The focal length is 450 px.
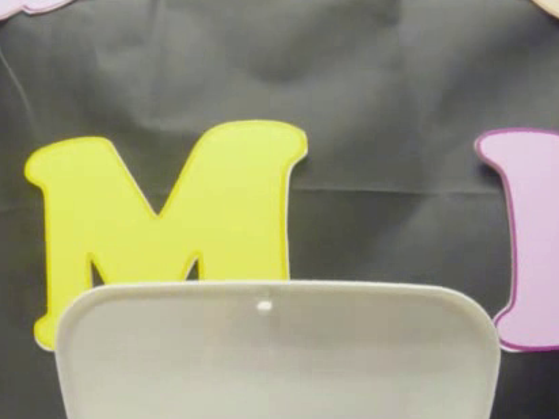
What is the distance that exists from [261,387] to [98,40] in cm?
57.3

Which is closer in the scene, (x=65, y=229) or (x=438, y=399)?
(x=438, y=399)

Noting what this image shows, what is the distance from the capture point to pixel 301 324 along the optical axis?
0.499 feet

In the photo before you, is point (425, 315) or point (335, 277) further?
point (335, 277)

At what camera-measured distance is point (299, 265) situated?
0.46 m

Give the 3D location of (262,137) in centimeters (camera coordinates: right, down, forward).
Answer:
(-1.8, -9.4, 48.7)

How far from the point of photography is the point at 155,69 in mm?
513

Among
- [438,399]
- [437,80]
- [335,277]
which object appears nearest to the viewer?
[438,399]

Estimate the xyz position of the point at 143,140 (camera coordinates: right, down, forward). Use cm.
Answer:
(-15.5, -9.9, 49.1)

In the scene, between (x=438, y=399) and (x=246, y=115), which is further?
(x=246, y=115)

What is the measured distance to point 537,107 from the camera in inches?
18.78

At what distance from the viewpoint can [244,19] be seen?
0.53 m

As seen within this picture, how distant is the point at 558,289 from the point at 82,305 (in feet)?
1.58

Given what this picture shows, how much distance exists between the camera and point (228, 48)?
1.704ft

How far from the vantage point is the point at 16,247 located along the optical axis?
479 mm

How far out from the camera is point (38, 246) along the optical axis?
1.564 feet

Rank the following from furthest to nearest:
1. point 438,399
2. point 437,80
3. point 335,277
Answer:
point 437,80, point 335,277, point 438,399

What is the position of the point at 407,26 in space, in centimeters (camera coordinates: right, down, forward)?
(17.0, -29.5, 52.3)

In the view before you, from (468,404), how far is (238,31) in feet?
1.75

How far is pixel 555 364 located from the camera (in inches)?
16.60

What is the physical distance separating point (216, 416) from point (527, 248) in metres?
0.42

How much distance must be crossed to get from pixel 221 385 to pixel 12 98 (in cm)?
57.6

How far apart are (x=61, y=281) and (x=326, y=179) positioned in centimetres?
33.4
